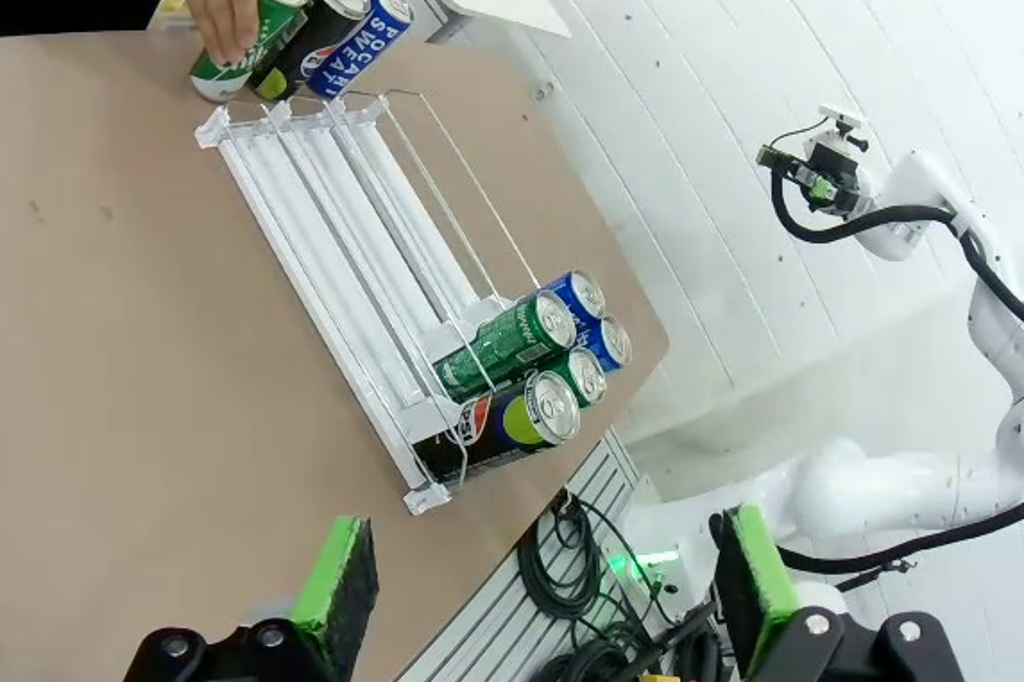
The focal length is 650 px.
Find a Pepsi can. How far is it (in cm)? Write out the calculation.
Position in the image: (607, 341)
Edges: (591, 326), (626, 362)
Apparent size = √((626 - 591)² + (362 - 326)²) = 50 px
Physical size ≈ 4.8 cm
Distance = focal length · physical size / apparent size = 650 · 4.8 / 50 = 62.4 cm
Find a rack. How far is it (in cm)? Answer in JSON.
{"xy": [385, 290], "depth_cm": 59.4}
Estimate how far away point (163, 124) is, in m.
0.491
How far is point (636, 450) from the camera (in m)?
2.232
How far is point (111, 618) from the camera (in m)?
0.319
